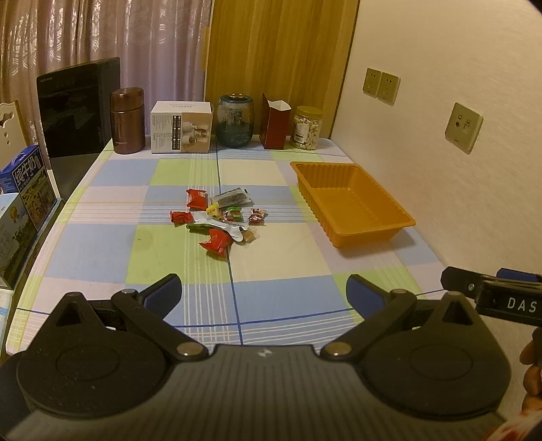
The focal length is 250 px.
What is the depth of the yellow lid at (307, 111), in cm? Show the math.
Actual size ≈ 9.0 cm
Endpoints: (296, 109), (323, 114)
Size in the image = √((323 − 296)² + (114 − 109)²) = 27 px
Depth = focal length × actual size / size in the image = 250 × 9.0 / 27 = 83.3 cm
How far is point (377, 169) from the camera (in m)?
0.714
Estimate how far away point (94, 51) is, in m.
1.082
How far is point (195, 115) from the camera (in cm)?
66.6
